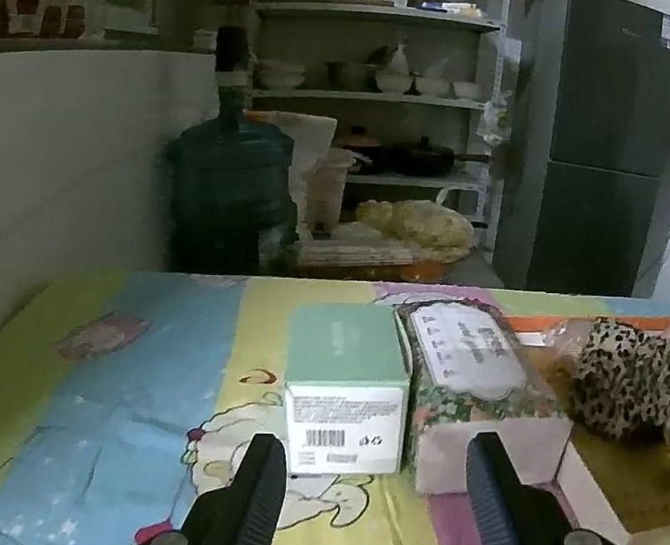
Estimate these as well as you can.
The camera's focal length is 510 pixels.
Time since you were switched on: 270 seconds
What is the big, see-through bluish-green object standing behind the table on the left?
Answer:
It is a large water bottle.
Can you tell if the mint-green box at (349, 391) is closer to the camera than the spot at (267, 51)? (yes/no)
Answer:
yes
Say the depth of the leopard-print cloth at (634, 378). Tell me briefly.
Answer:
The camera sees the leopard-print cloth at (634, 378) at a depth of 29.9 centimetres.
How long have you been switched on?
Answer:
270 seconds
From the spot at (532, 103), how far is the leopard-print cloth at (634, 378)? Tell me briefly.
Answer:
The 3D distance between the spot at (532, 103) and the leopard-print cloth at (634, 378) comes to 193.0 centimetres.
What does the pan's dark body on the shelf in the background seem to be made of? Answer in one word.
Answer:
Metal
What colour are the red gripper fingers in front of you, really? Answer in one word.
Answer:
Black
